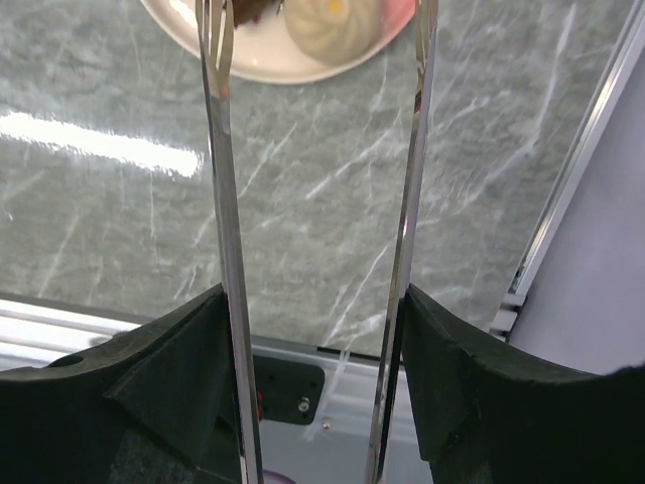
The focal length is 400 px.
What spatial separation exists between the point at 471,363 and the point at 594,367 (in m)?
0.31

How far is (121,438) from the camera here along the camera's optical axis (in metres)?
0.07

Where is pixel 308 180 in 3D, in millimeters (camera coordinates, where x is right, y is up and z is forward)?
(-16, 46, 310)

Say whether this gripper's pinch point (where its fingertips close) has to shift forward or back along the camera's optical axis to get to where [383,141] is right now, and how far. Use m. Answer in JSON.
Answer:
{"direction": "forward", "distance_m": 0.150}

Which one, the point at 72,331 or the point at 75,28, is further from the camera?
the point at 72,331

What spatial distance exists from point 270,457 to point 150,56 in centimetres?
39.8

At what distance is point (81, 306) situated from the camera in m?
0.35

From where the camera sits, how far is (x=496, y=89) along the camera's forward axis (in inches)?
11.27

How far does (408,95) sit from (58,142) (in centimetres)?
26.3

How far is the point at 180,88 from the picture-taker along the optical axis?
28.2 cm

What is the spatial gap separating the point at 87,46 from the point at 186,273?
0.596 feet

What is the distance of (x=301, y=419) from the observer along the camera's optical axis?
394mm

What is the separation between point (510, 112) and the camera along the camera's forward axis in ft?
0.96

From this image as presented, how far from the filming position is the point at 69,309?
13.81 inches

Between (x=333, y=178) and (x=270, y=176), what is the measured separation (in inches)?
1.91

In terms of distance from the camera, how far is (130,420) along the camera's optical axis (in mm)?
72

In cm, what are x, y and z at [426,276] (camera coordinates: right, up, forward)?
(8.4, -3.2, 34.5)

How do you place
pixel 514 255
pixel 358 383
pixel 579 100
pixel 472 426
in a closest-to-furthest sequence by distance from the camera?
pixel 472 426 < pixel 579 100 < pixel 514 255 < pixel 358 383

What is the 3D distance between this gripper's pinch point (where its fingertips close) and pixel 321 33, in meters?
0.17

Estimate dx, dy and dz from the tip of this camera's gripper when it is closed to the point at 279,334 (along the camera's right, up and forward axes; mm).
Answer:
(-41, -69, 216)

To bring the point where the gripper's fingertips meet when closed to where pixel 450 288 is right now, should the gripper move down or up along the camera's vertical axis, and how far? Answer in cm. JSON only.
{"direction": "down", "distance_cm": 2.5}

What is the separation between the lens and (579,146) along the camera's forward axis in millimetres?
303

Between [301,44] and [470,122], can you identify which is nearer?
[301,44]

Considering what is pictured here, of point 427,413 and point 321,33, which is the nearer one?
point 427,413

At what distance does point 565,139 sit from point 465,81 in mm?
93

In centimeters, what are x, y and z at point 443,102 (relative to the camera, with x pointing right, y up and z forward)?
(8.3, 10.1, 28.9)

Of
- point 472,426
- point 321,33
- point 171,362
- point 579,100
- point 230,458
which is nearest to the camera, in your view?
point 472,426
